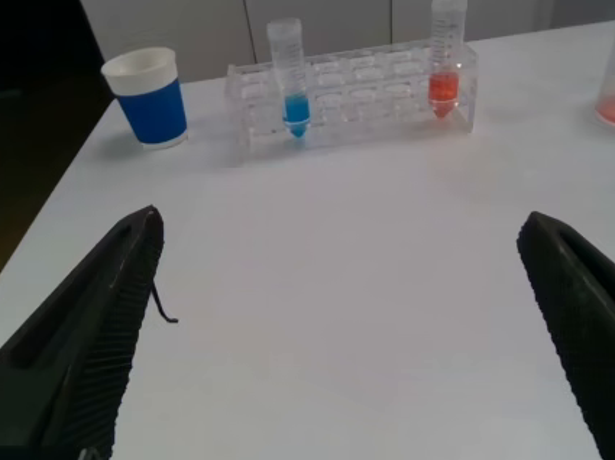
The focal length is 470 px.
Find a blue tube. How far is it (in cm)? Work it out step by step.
Position in the image: (294, 90)
Edge pixels: (283, 19), (295, 138)
Size in pixels = sqrt((295 - 283)**2 + (138 - 19)**2) = 120 px
True size ~ 11.1 cm
Distance from the camera = focal length * true size / size in pixels = 470 * 11.1 / 120 = 43.5 cm
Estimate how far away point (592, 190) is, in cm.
37.4
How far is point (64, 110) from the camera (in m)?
2.672
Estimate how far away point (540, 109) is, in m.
0.481
